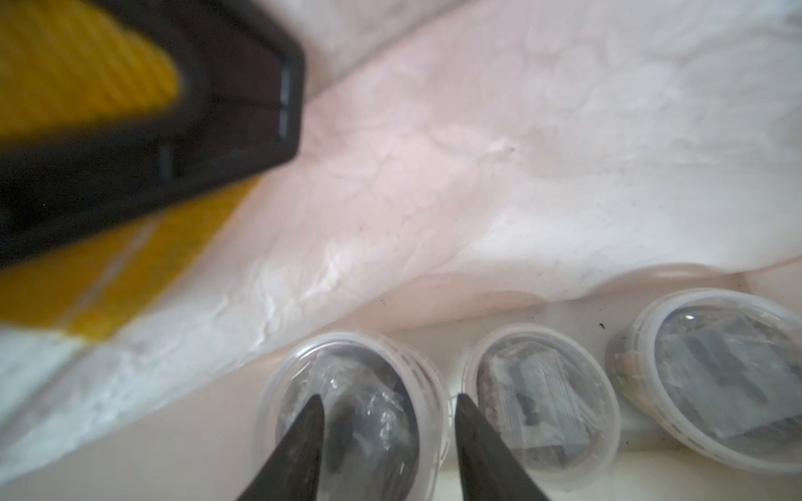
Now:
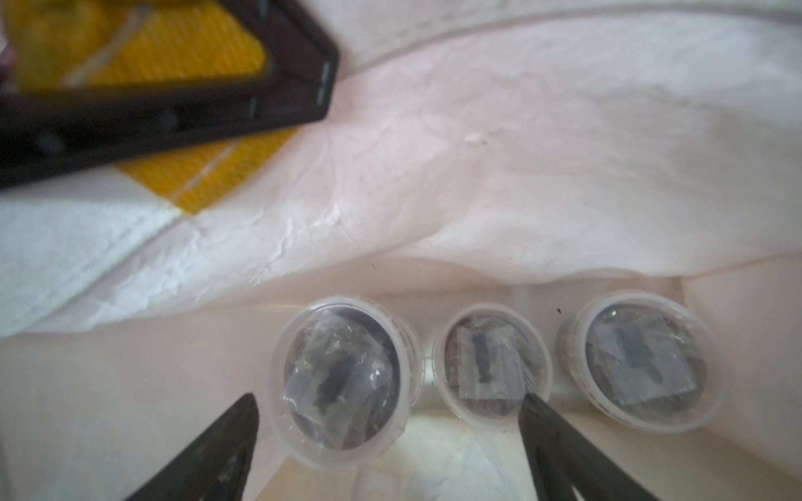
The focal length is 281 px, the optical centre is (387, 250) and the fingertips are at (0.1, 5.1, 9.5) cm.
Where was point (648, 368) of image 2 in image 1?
[743, 385]
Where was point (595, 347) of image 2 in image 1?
[667, 365]
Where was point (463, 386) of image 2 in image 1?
[505, 432]
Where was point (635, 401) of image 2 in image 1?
[736, 431]
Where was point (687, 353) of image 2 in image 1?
[790, 361]
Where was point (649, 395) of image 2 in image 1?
[753, 422]
